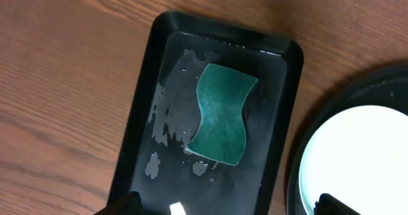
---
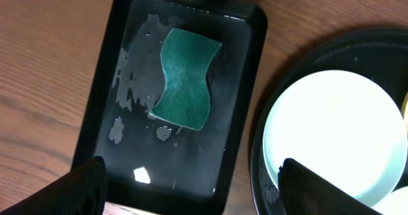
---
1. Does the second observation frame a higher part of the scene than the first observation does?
no
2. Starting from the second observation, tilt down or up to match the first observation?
up
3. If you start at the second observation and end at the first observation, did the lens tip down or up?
up
